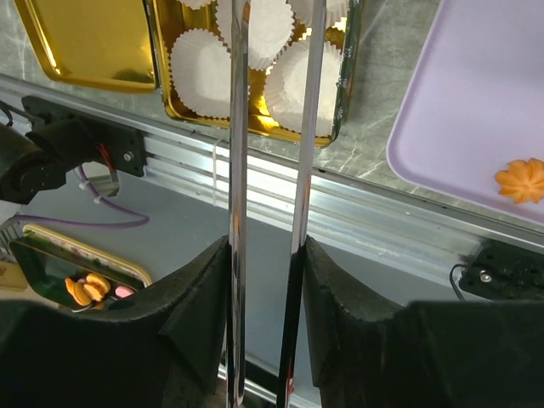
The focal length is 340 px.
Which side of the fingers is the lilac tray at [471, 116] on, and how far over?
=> Close to 16.3 cm to the right.
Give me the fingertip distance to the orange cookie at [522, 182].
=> About 24.7 cm from the orange cookie at [522, 182].
